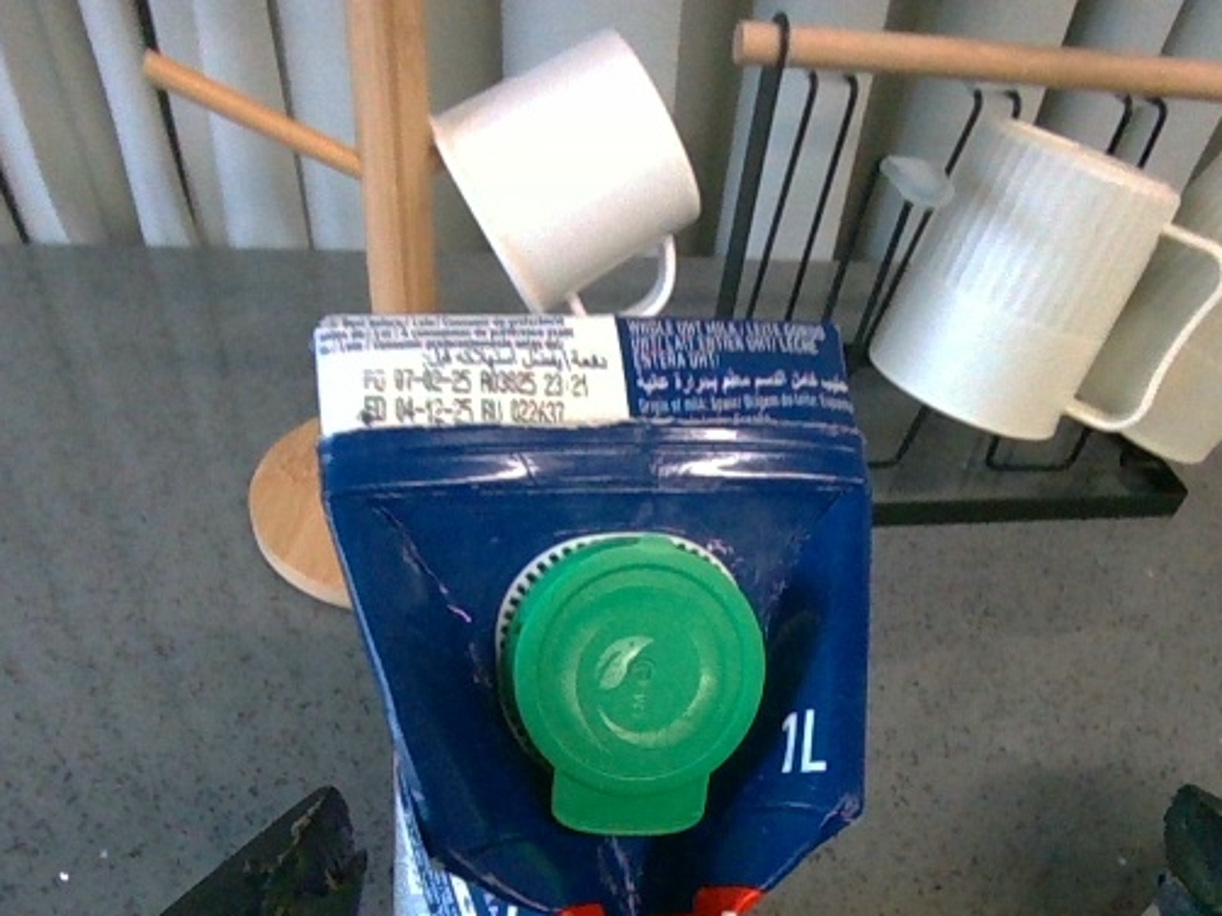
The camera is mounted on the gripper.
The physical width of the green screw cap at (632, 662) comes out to 2.9 cm.
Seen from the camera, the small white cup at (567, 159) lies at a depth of 29.1 cm.
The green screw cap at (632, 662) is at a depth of 10.8 cm.
